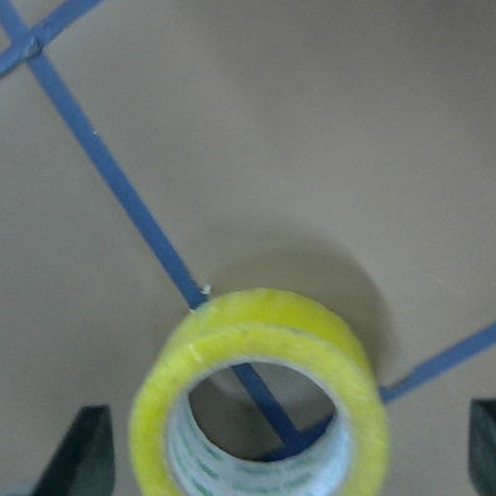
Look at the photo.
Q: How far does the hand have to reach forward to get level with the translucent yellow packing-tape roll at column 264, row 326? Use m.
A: 0.081 m
